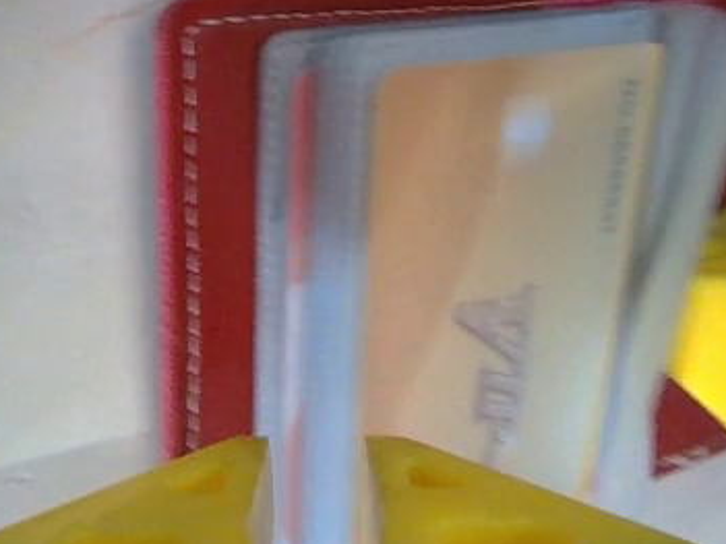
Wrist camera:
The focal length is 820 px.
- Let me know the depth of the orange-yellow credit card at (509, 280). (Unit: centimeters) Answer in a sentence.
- The orange-yellow credit card at (509, 280) appears at a camera distance of 12 centimetres.
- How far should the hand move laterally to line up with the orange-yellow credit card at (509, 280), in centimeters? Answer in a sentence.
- Laterally, the orange-yellow credit card at (509, 280) lies away from the gripper tips by 3 centimetres to the right.
